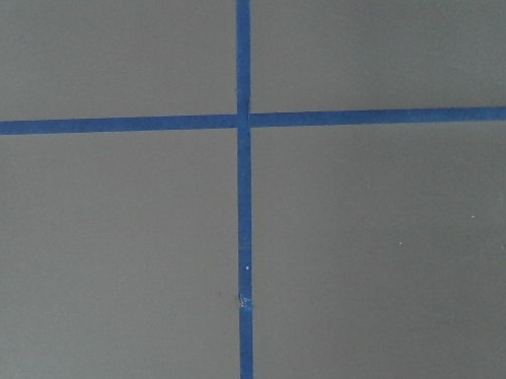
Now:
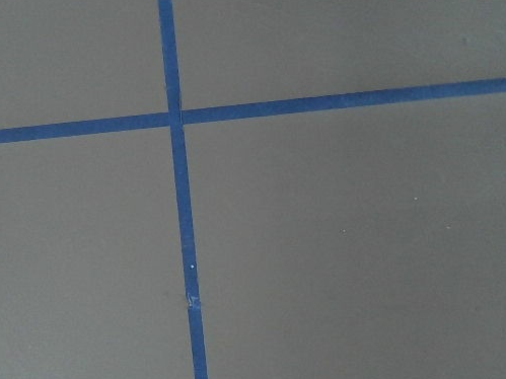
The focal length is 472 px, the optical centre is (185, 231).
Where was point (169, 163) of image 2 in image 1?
[233, 164]
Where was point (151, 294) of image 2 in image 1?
[204, 292]
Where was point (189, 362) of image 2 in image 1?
[235, 362]
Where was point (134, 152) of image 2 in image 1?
[199, 151]
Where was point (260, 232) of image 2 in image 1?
[317, 239]
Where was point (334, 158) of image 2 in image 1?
[396, 171]
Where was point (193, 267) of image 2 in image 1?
[248, 268]
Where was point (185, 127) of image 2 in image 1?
[252, 130]
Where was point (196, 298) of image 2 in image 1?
[248, 299]
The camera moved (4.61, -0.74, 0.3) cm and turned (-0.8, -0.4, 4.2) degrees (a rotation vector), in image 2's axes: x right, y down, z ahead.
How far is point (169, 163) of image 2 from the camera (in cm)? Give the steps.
Match in image 1: (233, 164)
Lens distortion: small
With the camera's turn undone = (233, 164) rotated by (0.8, 0.4, -4.2) degrees = (231, 154)
Parallax in x = 231 - 169 = 62 px
Pixels from centre = 231 - 185 = 46 px
Depth = (focal length * move right - pixels from centre * move ahead) / parallax = (472 * 4.61 - 46 * 0.3) / 62 = (2175.92 - 13.8) / 62 = 2162.12 / 62 = 34.9 cm
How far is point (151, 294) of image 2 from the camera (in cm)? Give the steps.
Match in image 1: (204, 292)
Lens distortion: small
With the camera's turn undone = (204, 292) rotated by (0.8, 0.4, -4.2) degrees = (211, 284)
Parallax in x = 211 - 151 = 60 px
Pixels from centre = 211 - 185 = 26 px
Depth = (focal length * move right - pixels from centre * move ahead) / parallax = (472 * 4.61 - 26 * 0.3) / 60 = (2175.92 - 7.8) / 60 = 2168.12 / 60 = 36.1 cm
